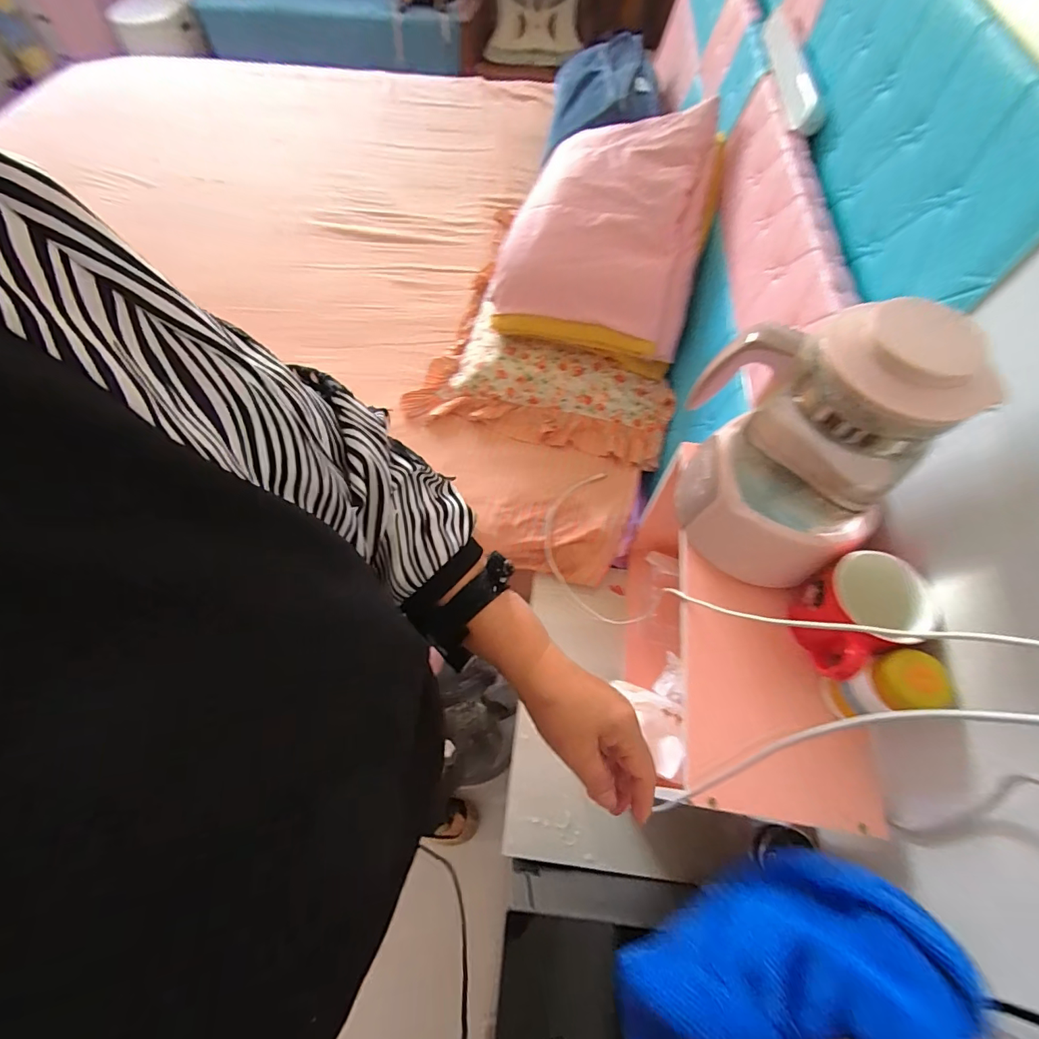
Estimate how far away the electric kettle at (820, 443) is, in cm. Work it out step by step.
Edges: (696, 553), (944, 305)
Actual size ~ 31.2 cm
Size in pixels = sqrt((944 - 696)**2 + (553 - 305)**2) = 351 px
Focal length ~ 470 px
Depth = focal length * actual size / size in pixels = 470 * 31.2 / 351 = 41.8 cm
